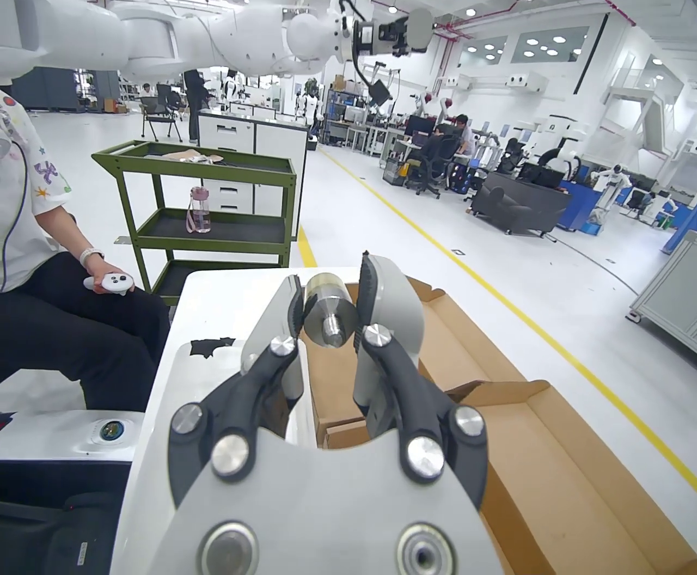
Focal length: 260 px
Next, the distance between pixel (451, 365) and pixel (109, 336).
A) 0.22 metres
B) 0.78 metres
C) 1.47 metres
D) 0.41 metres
B)
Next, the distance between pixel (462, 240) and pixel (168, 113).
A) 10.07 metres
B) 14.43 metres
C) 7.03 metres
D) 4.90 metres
D)
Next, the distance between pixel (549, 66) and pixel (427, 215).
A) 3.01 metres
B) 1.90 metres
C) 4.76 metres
C)
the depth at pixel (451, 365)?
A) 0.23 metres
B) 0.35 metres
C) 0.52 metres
C)
